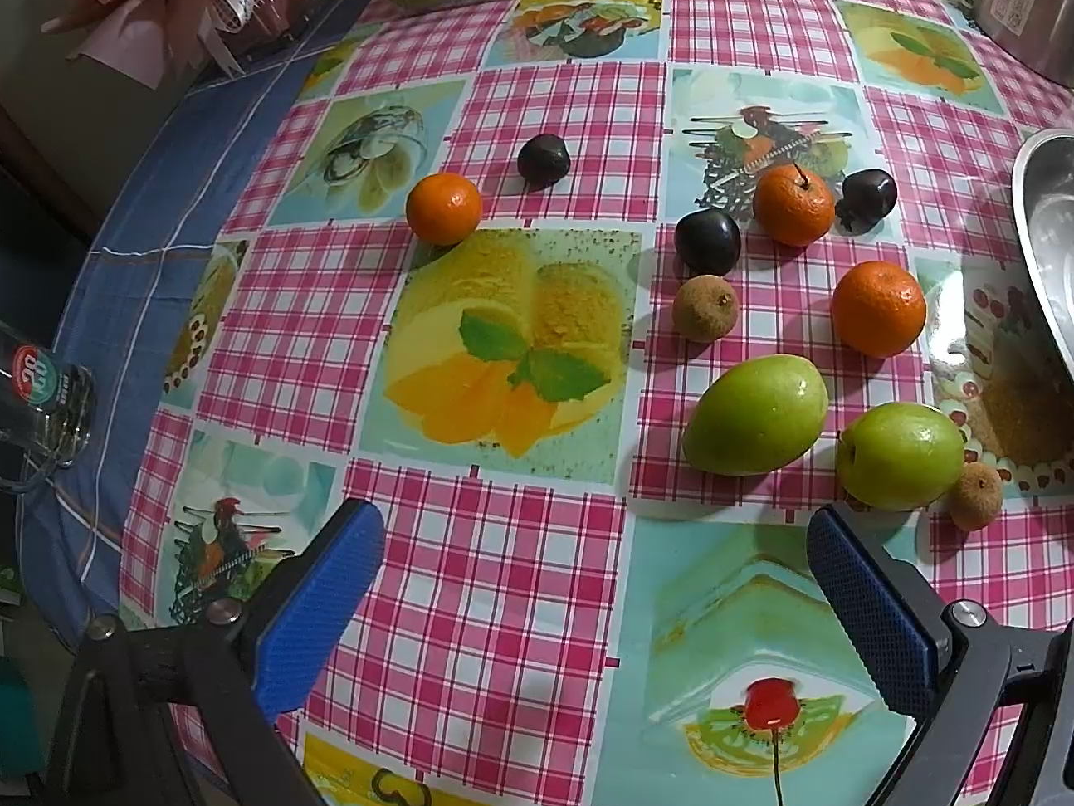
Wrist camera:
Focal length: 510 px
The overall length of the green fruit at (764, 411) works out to 54 mm.
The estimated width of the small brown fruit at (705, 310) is 26 mm.
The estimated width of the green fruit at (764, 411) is 37 mm.
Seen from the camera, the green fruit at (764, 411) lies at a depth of 158 mm.
